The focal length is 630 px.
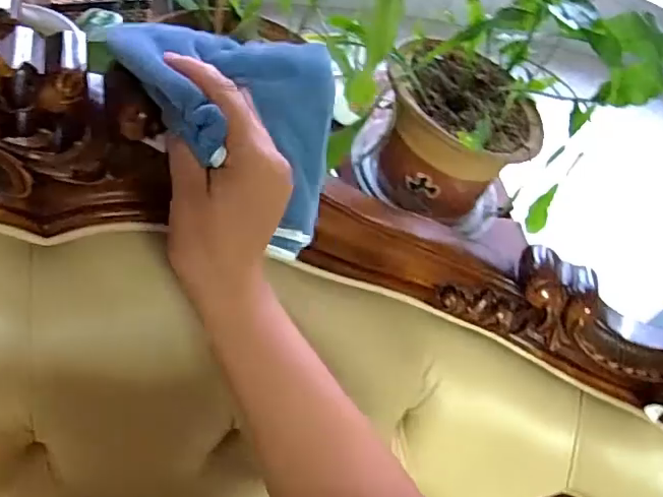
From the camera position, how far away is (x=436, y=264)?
24.92 inches

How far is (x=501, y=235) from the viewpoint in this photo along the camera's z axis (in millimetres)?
935

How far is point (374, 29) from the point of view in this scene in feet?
1.101

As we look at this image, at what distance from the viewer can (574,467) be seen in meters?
0.659

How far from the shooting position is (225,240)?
361mm

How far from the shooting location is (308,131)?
454 mm
